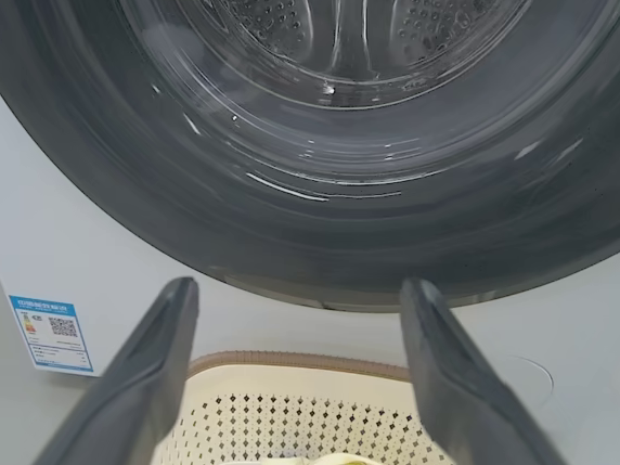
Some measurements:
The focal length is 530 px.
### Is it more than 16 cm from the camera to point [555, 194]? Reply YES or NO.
YES.

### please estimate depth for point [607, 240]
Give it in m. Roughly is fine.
About 0.34 m.

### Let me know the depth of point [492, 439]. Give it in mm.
About 72 mm.

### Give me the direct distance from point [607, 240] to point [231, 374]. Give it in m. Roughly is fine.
About 0.30 m.

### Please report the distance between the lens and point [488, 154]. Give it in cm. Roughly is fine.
About 34 cm.

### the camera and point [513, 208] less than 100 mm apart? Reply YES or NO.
NO.

